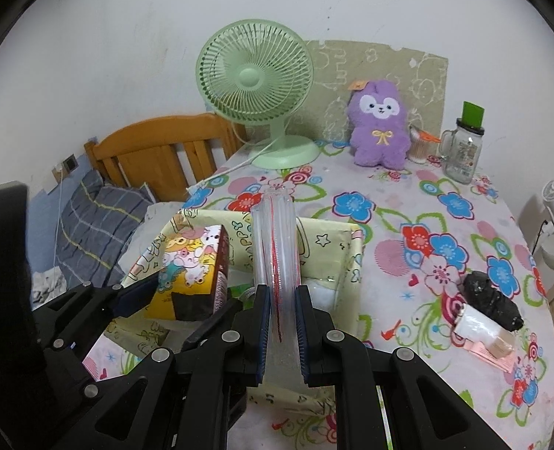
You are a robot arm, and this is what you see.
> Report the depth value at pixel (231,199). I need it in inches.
16.6 inches
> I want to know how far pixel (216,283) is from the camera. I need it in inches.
5.4 inches
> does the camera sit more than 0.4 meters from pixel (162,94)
Yes
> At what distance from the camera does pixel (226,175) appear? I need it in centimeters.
49.9 centimeters
